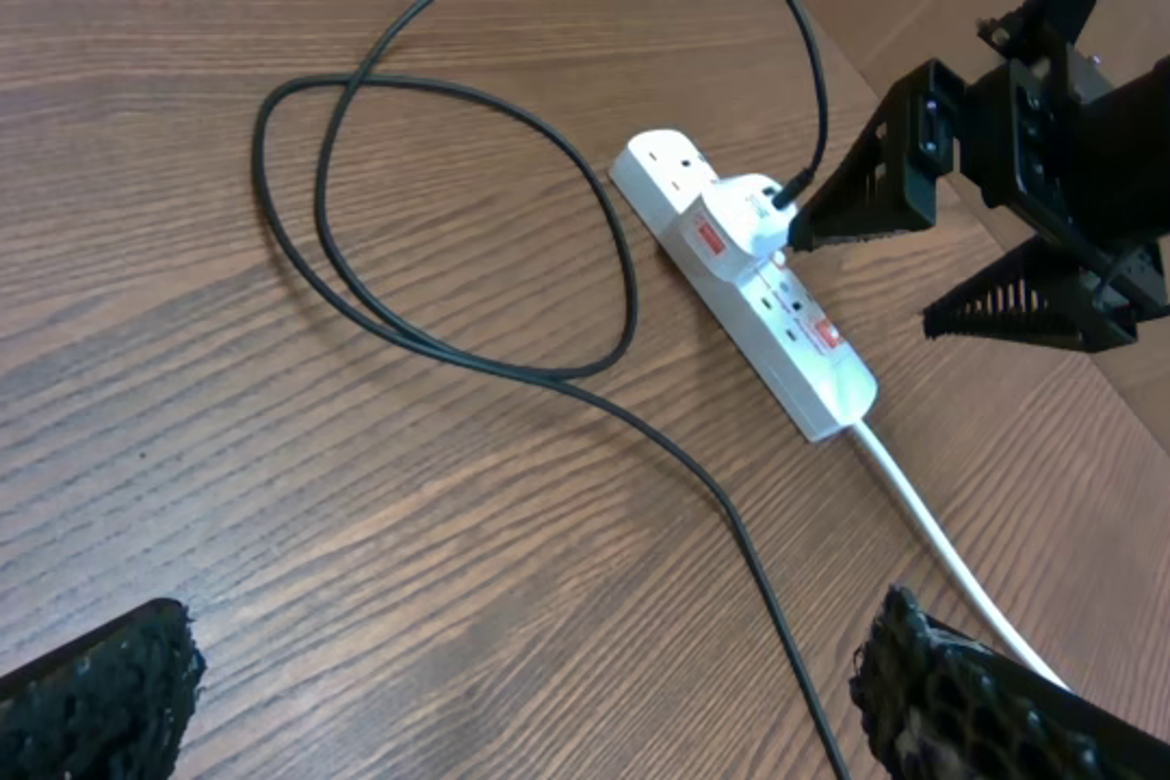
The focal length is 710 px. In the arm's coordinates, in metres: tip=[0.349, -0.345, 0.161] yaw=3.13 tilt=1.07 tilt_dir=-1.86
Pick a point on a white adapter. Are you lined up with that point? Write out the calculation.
White adapter: at (711, 217)
Where the gripper would land if it went straight down: (304, 738)
Offset right in the picture ≈ 0.154 m
Offset up in the picture ≈ 0.250 m
Picture right, in the arm's axes = (cos(yaw), sin(yaw)) = (cos(3.13), sin(3.13)) = (-1.000, 0.012)
Picture up, in the arm's axes = (-sin(yaw), cos(yaw)) = (-0.012, -1.000)
Move = offset right × picture right + offset up × picture up = 0.154 × (-1.000, 0.012) + 0.250 × (-0.012, -1.000) = (-0.157, -0.248) m
Target = tip + move = (0.349, -0.345) + (-0.157, -0.248) = (0.192, -0.593) m
Length of the move = √((-0.157)² + (-0.248)²) = 0.294 m
Lined up (within 0.02 m)? 0.294 ≥ 0.02, so no
